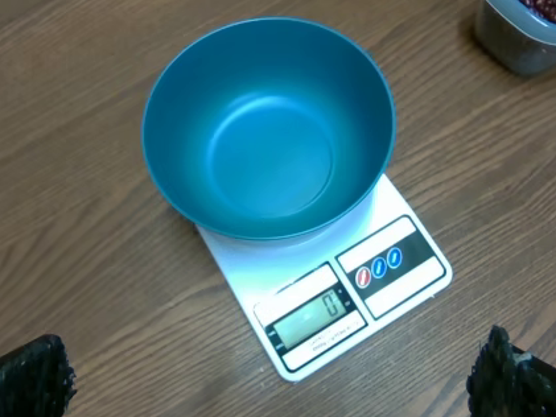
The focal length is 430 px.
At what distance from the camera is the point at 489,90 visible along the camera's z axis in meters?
0.396

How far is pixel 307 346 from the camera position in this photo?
0.311 meters

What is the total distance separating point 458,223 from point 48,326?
344mm

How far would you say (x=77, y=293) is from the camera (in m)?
0.352

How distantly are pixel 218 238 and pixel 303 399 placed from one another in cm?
13.6

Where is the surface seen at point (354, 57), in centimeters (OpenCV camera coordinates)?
(5.4, -10.6, 29.9)

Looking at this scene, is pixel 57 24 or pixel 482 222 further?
pixel 57 24

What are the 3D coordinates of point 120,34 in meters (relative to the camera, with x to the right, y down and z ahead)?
(-0.165, -0.183, 0.450)

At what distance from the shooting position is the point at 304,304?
0.319m

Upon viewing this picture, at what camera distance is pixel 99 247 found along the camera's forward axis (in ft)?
1.199

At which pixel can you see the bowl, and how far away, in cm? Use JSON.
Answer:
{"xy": [271, 129], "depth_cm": 35.0}

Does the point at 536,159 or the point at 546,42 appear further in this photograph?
the point at 536,159

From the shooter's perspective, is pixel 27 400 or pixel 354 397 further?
pixel 354 397

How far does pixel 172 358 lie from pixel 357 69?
0.255 meters

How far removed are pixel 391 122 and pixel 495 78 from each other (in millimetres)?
194

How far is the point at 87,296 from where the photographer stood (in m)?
0.351

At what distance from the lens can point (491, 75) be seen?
1.317ft

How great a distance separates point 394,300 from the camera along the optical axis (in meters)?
0.319
